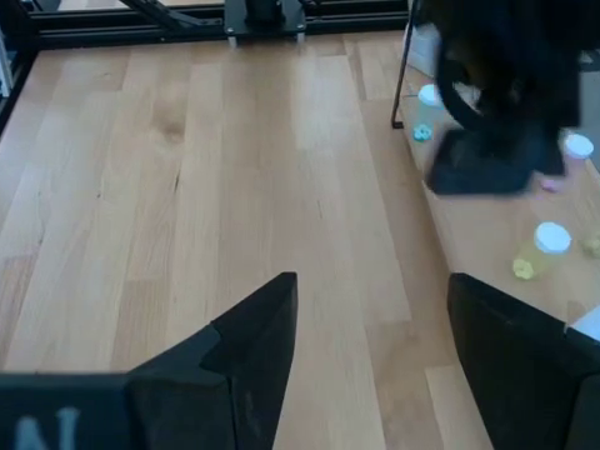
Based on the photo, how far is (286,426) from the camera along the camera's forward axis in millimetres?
344

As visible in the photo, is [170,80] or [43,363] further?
[170,80]

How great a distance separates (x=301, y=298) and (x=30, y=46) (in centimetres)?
58.8

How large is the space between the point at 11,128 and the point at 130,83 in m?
0.162

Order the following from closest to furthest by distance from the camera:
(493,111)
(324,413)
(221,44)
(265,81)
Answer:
(493,111), (324,413), (265,81), (221,44)

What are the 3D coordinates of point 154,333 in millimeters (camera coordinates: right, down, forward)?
(-137, 102, 396)

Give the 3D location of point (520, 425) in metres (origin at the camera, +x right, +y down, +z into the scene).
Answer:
(0.039, 0.036, 0.069)

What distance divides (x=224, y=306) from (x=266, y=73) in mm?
366

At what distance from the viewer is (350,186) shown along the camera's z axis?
0.480 m

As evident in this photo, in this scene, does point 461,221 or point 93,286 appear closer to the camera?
point 461,221

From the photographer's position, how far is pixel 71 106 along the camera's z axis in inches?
22.87

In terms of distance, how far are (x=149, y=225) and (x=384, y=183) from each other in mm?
274

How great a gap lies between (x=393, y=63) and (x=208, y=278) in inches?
16.85

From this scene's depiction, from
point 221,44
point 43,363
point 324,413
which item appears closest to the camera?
point 324,413

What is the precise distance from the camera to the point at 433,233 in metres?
0.439

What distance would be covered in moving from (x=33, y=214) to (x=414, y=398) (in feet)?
1.489

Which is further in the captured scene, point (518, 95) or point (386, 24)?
point (386, 24)

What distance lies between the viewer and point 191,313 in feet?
1.329

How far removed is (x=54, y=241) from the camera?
45.9 centimetres

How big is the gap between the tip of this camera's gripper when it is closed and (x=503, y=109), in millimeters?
139

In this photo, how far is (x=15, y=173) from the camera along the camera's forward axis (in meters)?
0.517

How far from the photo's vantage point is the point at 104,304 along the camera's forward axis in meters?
0.415

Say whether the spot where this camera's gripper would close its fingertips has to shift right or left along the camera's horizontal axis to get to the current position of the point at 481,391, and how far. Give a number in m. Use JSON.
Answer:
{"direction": "right", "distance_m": 0.019}

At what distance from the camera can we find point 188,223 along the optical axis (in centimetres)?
46.3

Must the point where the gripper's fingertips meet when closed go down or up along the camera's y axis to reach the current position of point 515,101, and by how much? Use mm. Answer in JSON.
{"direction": "up", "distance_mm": 79}

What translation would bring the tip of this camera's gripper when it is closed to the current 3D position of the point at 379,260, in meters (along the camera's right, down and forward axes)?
(0.065, 0.021, 0.316)

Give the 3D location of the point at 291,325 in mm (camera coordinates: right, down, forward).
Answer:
(-2, 24, 96)
